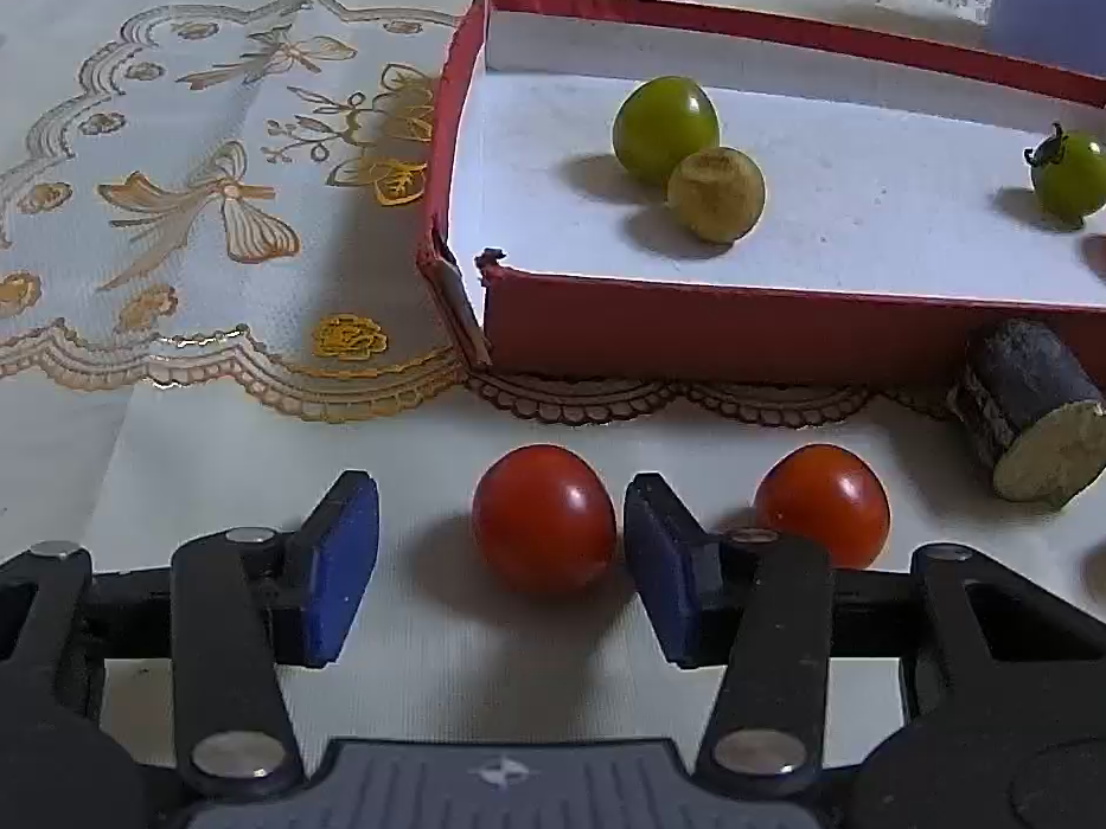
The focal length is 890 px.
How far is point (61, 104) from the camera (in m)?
0.310
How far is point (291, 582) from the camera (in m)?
0.095
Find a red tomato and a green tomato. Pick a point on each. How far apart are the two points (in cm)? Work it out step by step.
Red tomato: at (539, 511), depth ≈ 14.8 cm
Green tomato: at (664, 121), depth ≈ 26.6 cm
Difference in the image plane ≈ 9.8 cm
Depth difference = 26.6 - 14.8 = 11.8 cm
Total distance = sqrt(difference in the image plane^2 + depth difference^2) = sqrt(9.8^2 + 11.8^2) = 15.3 cm
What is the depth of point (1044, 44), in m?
0.433
